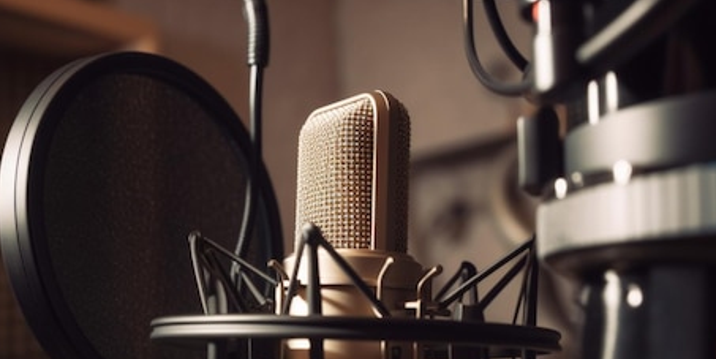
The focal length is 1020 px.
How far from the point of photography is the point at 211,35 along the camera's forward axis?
4.92 ft

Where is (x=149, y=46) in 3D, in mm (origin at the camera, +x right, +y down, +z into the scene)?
(-278, -177, 1360)

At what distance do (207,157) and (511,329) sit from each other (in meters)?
0.26

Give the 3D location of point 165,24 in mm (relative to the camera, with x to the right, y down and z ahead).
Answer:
(-278, -223, 1470)

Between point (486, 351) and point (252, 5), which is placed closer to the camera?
point (486, 351)

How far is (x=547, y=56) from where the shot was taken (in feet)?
0.87

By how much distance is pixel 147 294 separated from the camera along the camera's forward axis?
51 cm

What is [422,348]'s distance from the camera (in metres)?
0.40

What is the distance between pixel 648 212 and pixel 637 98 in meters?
0.03

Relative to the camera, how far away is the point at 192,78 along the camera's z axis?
56cm

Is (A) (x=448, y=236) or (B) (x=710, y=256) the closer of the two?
(B) (x=710, y=256)

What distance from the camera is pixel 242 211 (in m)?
0.58

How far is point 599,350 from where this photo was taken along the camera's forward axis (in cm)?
26

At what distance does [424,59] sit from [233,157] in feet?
2.40

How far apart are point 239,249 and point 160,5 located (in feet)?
3.29

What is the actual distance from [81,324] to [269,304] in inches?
3.3

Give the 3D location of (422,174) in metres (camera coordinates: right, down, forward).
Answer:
(0.08, -0.01, 1.31)

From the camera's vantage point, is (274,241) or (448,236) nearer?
(274,241)

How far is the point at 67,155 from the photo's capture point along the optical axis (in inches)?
18.8

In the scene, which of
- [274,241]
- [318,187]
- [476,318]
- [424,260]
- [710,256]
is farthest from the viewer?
[424,260]

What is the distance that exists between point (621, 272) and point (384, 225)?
199 mm

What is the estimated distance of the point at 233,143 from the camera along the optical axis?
0.58 meters

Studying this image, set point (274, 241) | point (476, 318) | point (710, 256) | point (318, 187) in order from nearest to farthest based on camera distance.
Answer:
point (710, 256) < point (476, 318) < point (318, 187) < point (274, 241)
